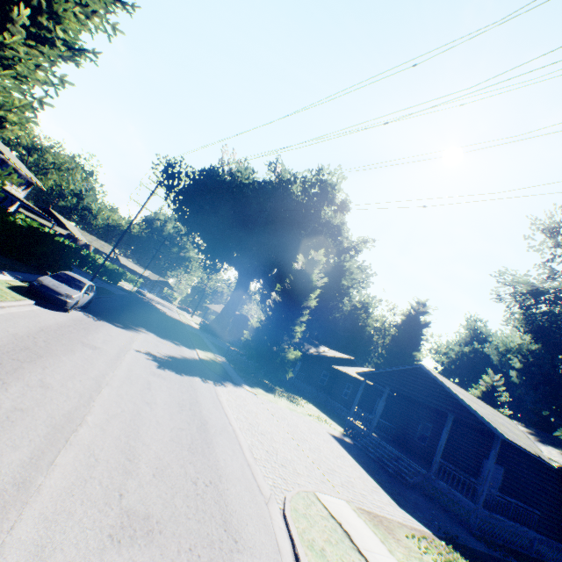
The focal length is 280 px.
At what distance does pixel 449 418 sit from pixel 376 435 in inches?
252

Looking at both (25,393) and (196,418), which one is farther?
(196,418)

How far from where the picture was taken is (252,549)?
4801mm

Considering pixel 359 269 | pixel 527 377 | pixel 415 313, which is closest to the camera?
pixel 527 377

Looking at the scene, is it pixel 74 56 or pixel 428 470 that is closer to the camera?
pixel 74 56

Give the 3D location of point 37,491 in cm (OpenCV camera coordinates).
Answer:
(-329, 284, 379)

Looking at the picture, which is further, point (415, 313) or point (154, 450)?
point (415, 313)

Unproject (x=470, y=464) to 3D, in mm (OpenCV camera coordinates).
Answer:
(12322, 11979, 18297)

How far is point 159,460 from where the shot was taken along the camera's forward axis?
5859 millimetres

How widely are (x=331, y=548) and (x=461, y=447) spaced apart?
1849 centimetres

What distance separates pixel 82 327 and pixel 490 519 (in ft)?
69.1

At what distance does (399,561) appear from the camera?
6.70 metres

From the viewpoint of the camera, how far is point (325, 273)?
5200 cm

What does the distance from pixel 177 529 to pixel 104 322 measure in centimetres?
1425

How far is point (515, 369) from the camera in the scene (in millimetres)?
29234

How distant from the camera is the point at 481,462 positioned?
17.9 metres

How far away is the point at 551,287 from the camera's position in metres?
24.5

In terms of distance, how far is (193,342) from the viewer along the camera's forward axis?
2644 centimetres

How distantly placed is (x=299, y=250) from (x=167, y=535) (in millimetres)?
41560

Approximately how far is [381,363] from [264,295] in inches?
1060

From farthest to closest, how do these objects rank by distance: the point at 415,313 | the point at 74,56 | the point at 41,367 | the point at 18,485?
the point at 415,313, the point at 74,56, the point at 41,367, the point at 18,485

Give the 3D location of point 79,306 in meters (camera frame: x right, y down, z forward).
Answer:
(-11.02, 1.42, 15.36)

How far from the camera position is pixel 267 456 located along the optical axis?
9.00m
